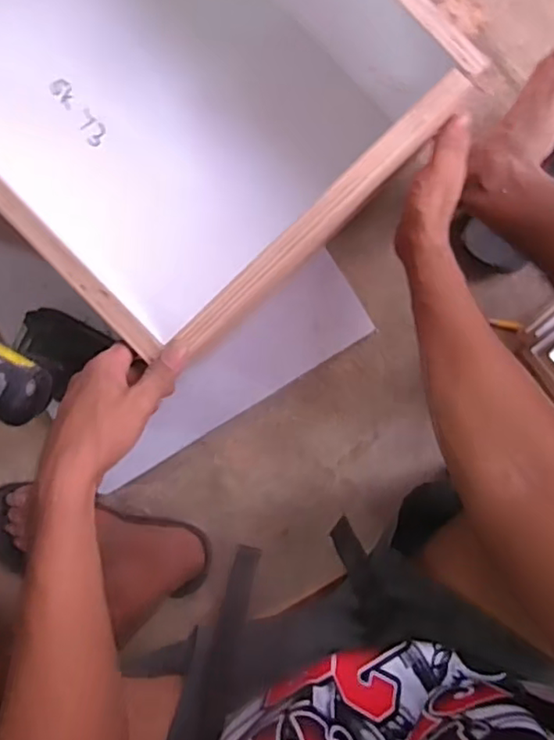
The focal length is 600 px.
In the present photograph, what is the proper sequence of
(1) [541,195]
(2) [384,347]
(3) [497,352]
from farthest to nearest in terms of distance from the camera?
(2) [384,347] > (1) [541,195] > (3) [497,352]

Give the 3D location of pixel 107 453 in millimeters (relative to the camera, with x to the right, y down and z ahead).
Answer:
(-116, 55, 421)

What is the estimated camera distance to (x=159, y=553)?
2.154 feet

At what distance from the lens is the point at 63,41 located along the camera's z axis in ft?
2.11

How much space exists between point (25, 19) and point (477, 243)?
56.8 cm

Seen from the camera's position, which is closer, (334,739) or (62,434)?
(334,739)

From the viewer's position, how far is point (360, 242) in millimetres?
676

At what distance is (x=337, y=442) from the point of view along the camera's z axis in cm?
72.5

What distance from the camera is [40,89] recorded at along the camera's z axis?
0.65 metres

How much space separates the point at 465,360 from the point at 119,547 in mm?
393

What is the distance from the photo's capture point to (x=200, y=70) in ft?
2.14

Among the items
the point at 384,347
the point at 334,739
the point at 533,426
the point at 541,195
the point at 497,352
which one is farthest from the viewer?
the point at 384,347

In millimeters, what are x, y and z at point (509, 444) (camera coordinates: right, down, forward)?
(159, 48, 409)

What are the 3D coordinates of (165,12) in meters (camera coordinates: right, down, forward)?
(-0.125, -0.404, 0.636)

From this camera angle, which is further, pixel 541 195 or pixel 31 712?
pixel 541 195

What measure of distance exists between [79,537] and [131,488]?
31.6cm

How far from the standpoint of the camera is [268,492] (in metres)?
0.74

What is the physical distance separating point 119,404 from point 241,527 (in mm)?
363

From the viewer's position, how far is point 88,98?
2.166ft

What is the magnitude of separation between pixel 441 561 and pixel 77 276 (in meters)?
0.38

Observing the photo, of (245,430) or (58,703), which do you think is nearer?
(58,703)

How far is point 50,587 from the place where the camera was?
398 millimetres

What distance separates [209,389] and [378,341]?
0.677ft
